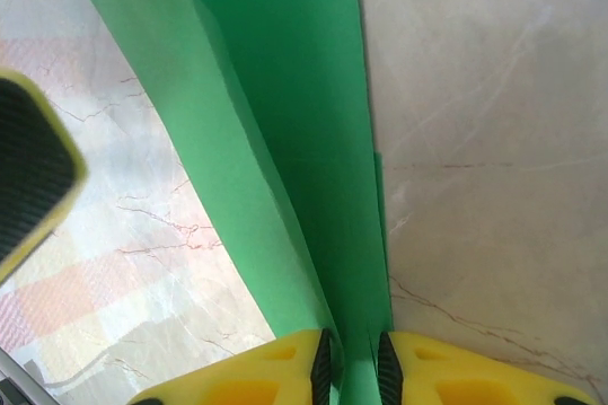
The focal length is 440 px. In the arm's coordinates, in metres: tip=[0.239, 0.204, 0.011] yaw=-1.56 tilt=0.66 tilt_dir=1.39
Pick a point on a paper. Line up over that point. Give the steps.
Paper: pixel (282, 81)
Where the gripper would land: (360, 348)
Offset right in the image ≈ -0.017 m
Offset up in the image ≈ 0.054 m
Image right, in the arm's axes = (cos(yaw), sin(yaw)) = (cos(-1.56), sin(-1.56)) = (0.011, -1.000)
Image up, in the arm's axes = (-sin(yaw), cos(yaw)) = (1.000, 0.011)
Move = offset right * image right + offset up * image up = -0.017 * (0.011, -1.000) + 0.054 * (1.000, 0.011) = (0.054, 0.018) m
Goal = tip + move = (0.239, 0.204) + (0.054, 0.018) = (0.293, 0.222) m
Length of the move = sqrt(0.054^2 + 0.018^2) = 0.057 m
Already lined up (within 0.02 m)? 0.057 >= 0.02, so no
